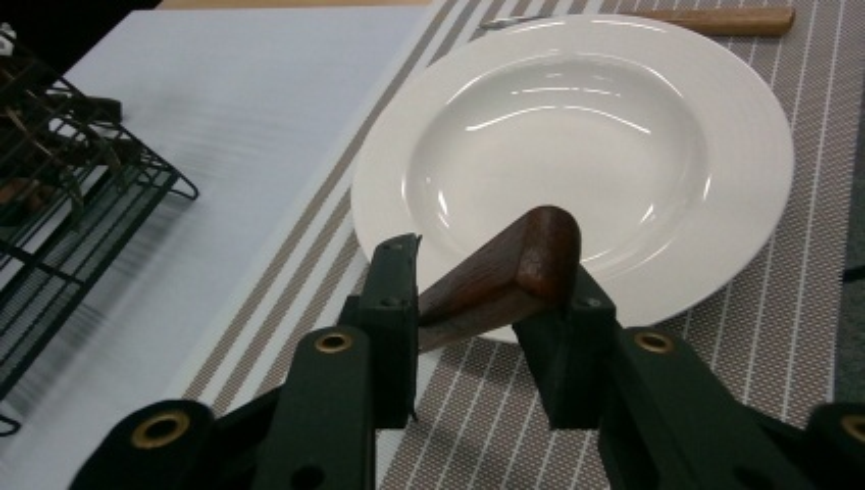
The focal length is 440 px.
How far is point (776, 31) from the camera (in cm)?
26.0
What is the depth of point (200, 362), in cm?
26.7
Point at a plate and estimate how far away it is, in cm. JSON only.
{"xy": [596, 115], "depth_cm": 25.9}
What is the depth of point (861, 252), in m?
0.824
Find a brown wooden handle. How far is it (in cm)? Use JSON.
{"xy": [533, 278], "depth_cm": 7.2}
